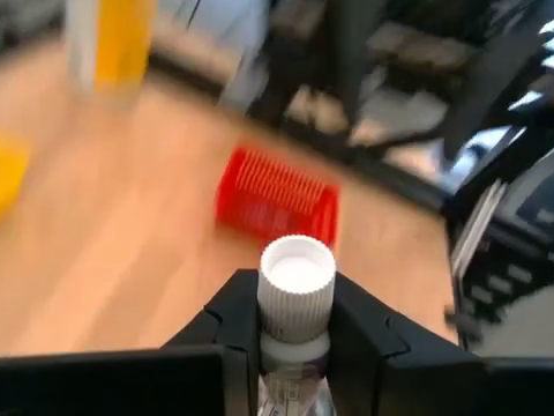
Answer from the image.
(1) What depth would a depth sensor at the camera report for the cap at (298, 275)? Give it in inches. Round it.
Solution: 3 in
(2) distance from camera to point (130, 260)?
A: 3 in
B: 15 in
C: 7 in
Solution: B
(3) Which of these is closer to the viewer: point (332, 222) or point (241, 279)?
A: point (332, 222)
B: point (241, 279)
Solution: B
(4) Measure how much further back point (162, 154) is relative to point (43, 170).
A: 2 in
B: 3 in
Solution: B
